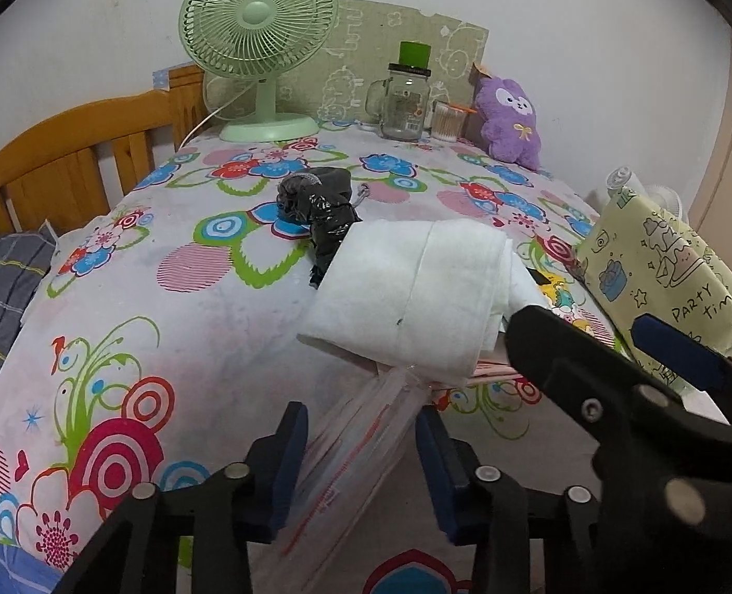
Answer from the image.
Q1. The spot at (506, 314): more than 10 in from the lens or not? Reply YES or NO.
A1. NO

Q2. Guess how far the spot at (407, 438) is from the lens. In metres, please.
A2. The spot at (407, 438) sits about 0.122 m away.

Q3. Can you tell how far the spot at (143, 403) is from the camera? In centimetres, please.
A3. Around 12.0 cm.

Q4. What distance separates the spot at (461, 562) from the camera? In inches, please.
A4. The spot at (461, 562) sits about 3.4 in away.

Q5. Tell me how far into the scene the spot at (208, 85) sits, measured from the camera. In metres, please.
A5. Close to 0.486 m.

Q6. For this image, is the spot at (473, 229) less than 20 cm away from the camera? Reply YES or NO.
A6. YES

